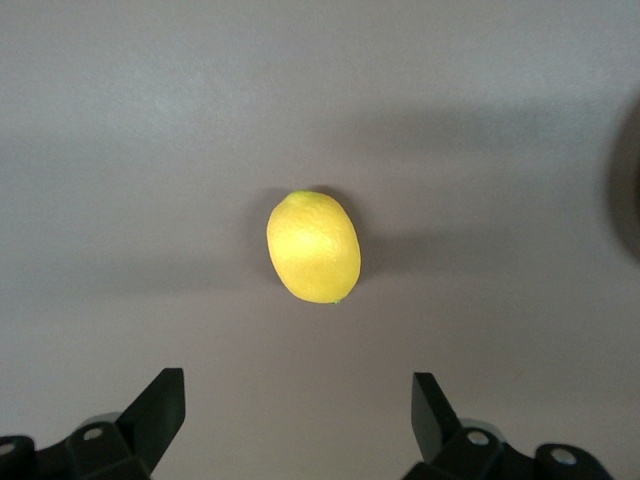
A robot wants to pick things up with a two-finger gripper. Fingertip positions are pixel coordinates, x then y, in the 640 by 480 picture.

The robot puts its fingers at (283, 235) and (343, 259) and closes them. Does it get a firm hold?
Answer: No

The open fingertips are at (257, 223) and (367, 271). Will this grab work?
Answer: Yes

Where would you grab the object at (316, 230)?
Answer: [[259, 250], [373, 237]]

